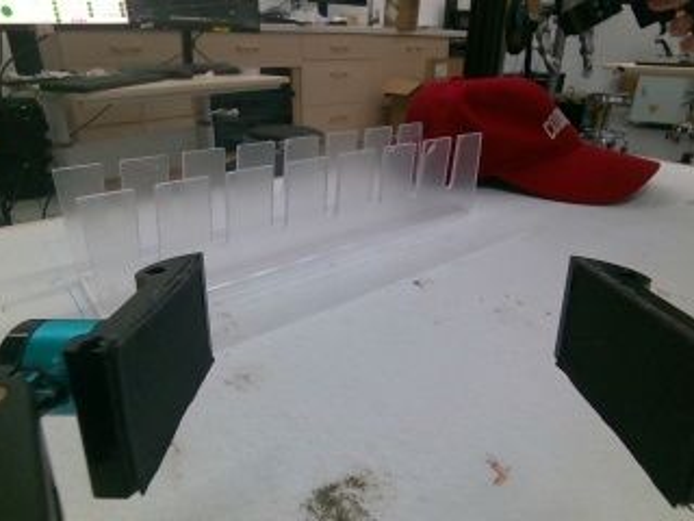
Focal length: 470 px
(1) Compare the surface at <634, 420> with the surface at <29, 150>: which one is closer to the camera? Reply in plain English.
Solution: It's the surface at <634, 420>.
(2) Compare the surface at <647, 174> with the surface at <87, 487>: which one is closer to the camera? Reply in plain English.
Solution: It's the surface at <87, 487>.
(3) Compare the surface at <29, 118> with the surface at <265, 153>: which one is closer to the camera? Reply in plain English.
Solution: It's the surface at <265, 153>.
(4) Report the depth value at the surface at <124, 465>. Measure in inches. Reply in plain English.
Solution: The surface at <124, 465> sits about 2.7 inches away.
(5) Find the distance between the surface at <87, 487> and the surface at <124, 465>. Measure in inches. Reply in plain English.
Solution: It's about 4.3 inches.
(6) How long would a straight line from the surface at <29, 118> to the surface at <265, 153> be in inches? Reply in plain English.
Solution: Straight line: 104.4 inches.
